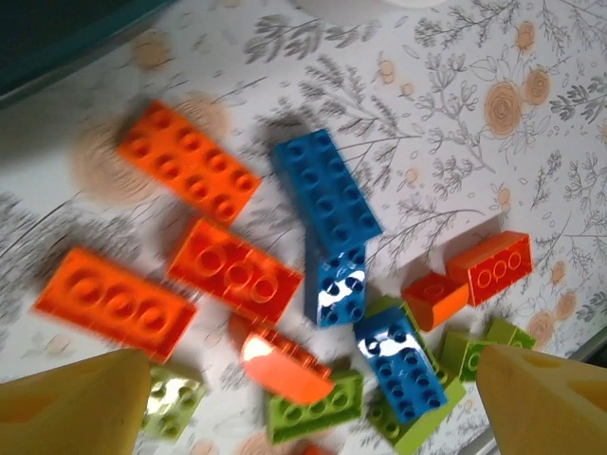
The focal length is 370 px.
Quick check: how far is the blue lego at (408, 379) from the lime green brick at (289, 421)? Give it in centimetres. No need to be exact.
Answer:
8
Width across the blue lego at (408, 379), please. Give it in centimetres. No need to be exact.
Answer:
3
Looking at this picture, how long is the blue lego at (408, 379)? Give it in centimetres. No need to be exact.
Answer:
7
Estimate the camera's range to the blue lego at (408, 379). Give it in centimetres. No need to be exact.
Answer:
22
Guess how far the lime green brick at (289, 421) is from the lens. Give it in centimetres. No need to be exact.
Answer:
22
